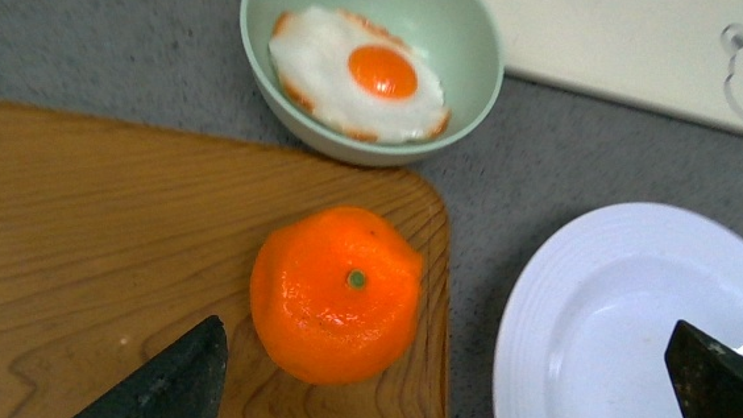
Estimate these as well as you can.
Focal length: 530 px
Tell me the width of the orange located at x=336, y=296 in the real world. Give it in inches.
Approx. 2.7 in
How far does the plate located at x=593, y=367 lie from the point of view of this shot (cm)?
Approx. 28.9 cm
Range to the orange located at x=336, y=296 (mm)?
Approx. 197 mm
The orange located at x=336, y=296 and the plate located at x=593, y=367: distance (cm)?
Approx. 16.8 cm
